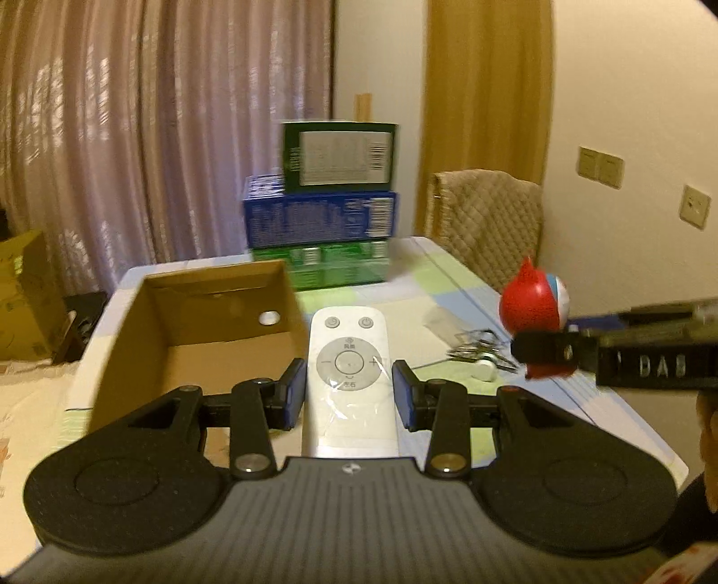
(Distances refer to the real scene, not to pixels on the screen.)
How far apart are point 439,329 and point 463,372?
0.351 ft

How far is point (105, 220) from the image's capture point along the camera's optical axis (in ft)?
4.240

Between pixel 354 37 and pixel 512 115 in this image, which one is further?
pixel 354 37

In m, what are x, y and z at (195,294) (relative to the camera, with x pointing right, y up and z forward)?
(-0.225, -0.013, 0.449)

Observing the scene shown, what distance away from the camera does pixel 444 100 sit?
75.0cm

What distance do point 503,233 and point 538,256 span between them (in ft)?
0.828

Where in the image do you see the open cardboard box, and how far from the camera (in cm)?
[198,324], 47.2 cm

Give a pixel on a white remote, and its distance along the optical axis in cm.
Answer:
[350,360], 15.5 cm

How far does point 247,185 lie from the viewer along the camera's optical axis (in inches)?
24.70

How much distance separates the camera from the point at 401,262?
30.60 inches

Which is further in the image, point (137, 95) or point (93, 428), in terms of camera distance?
point (137, 95)

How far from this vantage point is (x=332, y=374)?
0.149 metres

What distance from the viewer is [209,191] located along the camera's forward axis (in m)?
1.448

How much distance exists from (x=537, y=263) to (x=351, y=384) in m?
1.142

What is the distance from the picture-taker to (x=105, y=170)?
1183 millimetres

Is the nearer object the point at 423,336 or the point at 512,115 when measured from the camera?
the point at 423,336

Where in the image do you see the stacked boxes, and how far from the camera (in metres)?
(323, 216), 0.585 metres

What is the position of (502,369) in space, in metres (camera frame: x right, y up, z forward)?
(0.229, -0.129, 0.462)

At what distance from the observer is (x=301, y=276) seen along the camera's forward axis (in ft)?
2.065

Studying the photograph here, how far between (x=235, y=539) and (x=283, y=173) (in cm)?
55.0
